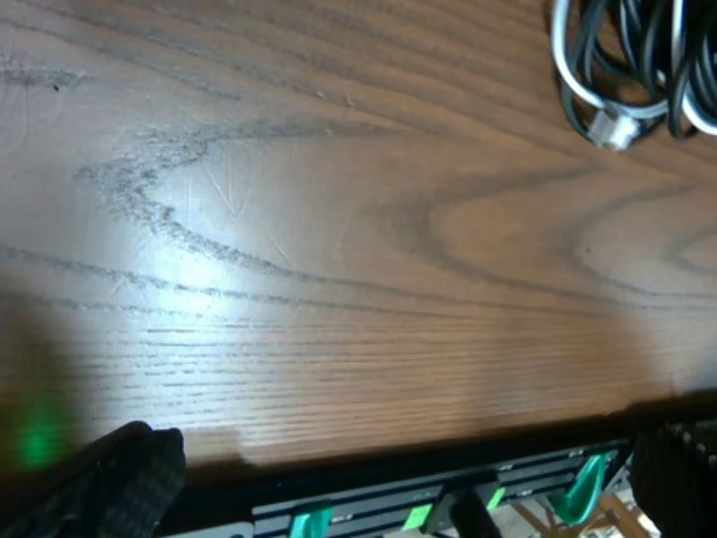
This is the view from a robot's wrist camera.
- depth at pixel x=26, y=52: 6.2 in
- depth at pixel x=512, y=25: 7.7 in
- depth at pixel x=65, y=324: 8.3 in
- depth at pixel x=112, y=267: 8.0 in
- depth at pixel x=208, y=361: 9.6 in
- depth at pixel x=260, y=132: 7.5 in
